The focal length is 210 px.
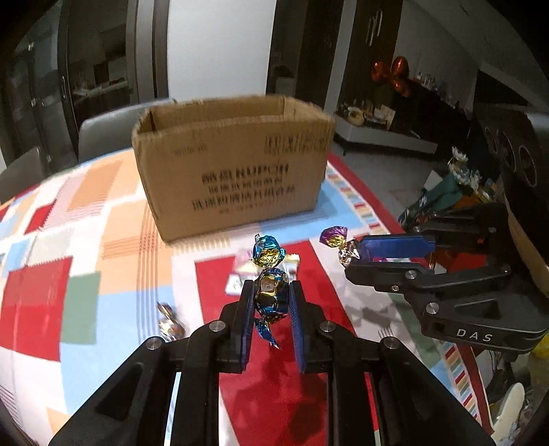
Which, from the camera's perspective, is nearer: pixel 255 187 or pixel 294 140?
pixel 294 140

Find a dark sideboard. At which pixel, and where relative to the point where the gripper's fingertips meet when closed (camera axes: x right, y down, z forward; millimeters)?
(430, 114), offset (2410, -1841, 2019)

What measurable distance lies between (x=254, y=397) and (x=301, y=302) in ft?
0.463

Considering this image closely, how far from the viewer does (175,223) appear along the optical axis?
0.245 m

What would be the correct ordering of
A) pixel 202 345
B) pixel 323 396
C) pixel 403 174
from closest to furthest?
pixel 202 345 < pixel 323 396 < pixel 403 174

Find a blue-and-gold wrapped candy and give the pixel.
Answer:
(269, 274)

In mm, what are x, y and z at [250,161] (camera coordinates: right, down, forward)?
(-24, -79, 224)

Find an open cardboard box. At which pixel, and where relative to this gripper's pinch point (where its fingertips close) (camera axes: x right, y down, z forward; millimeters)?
[233,168], offset (-42, -106, 91)

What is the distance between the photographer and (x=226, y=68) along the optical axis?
0.925m

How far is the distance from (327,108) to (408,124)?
1.274m

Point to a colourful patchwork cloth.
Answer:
(86, 240)

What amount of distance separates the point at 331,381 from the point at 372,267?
0.083 metres

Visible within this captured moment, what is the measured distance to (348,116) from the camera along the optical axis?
73.64 inches

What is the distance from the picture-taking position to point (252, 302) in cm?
9.9

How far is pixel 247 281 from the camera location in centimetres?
11.6

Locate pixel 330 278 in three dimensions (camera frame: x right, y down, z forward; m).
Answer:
(0.074, 0.058, 0.258)

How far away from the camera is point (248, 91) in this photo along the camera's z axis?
1.080 meters

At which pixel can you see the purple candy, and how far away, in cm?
(338,244), 14.6 cm

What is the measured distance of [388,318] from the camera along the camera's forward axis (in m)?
0.223

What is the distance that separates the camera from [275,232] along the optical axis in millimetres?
301

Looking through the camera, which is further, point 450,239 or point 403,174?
point 403,174

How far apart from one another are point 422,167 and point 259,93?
2627 mm
